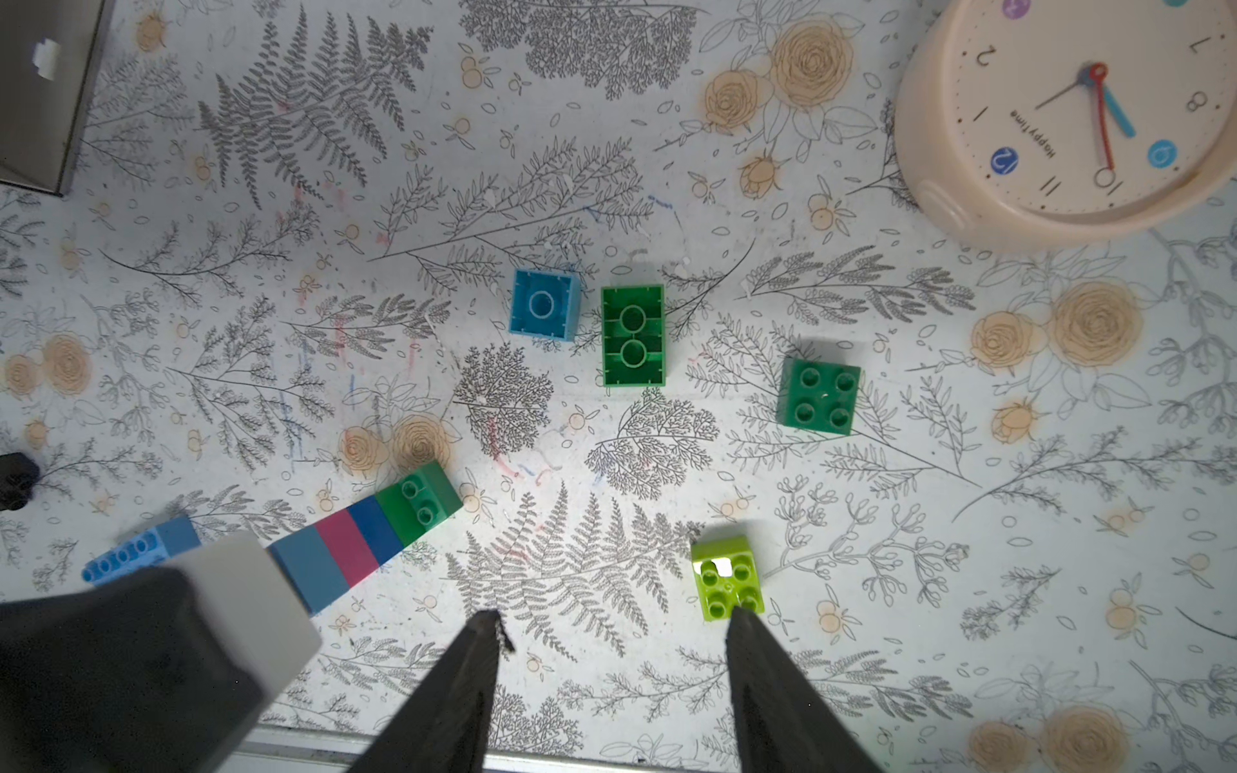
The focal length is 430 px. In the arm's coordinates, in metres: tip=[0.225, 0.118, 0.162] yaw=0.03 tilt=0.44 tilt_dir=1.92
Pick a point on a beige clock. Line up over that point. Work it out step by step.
Beige clock: pixel (1067, 124)
Where the gripper would land: (654, 470)
Gap right in the picture ≈ 0.173 m
Gap up in the picture ≈ 0.150 m
Picture right, in the arm's axes = (cos(yaw), sin(yaw)) = (cos(0.03), sin(0.03)) = (1.000, 0.030)
Picture up, in the arm's axes = (-sin(yaw), cos(yaw)) = (-0.030, 1.000)
Move = gap right × picture right + gap up × picture up = 0.173 × (1.000, 0.030) + 0.150 × (-0.030, 1.000) = (0.168, 0.155) m
Goal = tip + move = (0.225, 0.118) + (0.168, 0.155) = (0.393, 0.273) m
Length of the move = √(0.168² + 0.155²) = 0.229 m
Lined up to begin with (within 0.02 m)? 0.229 ≥ 0.02, so no
